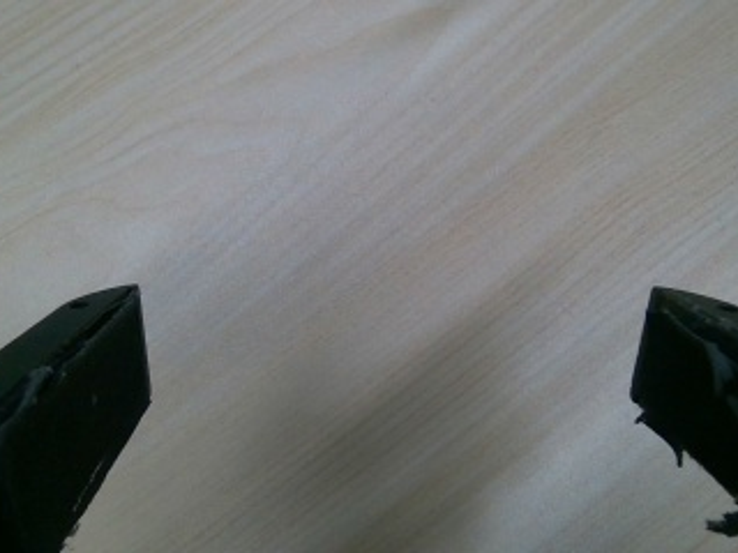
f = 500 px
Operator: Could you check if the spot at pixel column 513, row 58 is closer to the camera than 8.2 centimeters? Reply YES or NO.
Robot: NO
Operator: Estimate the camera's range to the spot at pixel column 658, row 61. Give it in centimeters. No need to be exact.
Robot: 15 centimeters
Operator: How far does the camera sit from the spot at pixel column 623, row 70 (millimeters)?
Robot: 150 millimeters
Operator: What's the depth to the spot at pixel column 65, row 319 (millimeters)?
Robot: 73 millimeters
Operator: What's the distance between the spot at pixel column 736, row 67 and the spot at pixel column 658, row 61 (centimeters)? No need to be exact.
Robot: 2 centimeters
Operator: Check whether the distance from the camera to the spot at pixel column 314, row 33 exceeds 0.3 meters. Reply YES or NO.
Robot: NO
